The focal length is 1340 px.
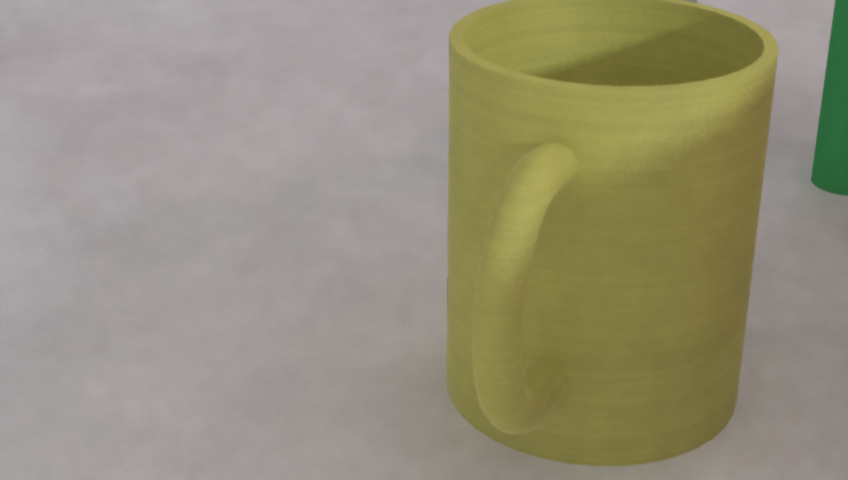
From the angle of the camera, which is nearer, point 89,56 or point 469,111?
point 469,111

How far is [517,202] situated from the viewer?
0.839 feet

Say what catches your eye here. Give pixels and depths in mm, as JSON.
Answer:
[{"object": "mug", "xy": [610, 225], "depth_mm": 280}]

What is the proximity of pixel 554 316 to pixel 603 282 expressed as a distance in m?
0.014

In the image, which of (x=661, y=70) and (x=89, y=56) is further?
(x=89, y=56)

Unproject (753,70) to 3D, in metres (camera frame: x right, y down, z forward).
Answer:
(0.068, -0.035, 0.279)

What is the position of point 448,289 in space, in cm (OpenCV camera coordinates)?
(0.6, 1.2, 32.3)

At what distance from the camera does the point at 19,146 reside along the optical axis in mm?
483

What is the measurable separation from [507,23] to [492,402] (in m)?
0.103

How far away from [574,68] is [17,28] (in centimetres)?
35.9

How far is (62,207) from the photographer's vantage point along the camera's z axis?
0.435m

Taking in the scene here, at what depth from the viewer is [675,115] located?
27.0 centimetres

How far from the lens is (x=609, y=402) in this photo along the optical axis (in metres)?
0.299

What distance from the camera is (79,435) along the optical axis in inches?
12.50

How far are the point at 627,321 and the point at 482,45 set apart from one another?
76 millimetres

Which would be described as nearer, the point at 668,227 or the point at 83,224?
the point at 668,227

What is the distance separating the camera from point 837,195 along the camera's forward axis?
1.455 feet

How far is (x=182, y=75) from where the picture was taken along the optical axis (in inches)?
21.79
